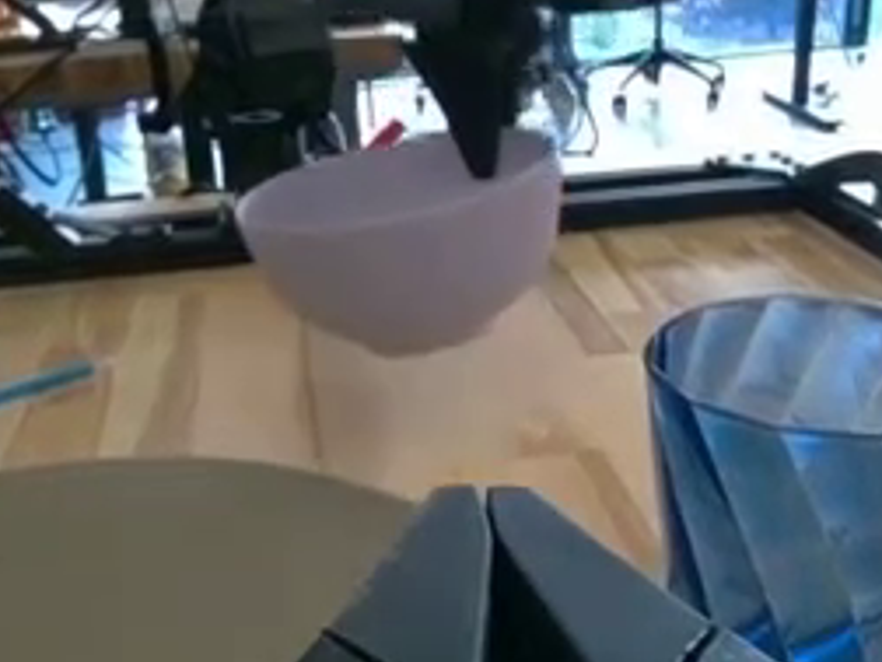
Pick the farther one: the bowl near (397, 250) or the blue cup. Between the bowl near (397, 250) and the blue cup, the greater distance from the camera belongs to the bowl.
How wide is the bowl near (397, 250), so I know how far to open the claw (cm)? The real width of the bowl near (397, 250) is roughly 12.8 cm.
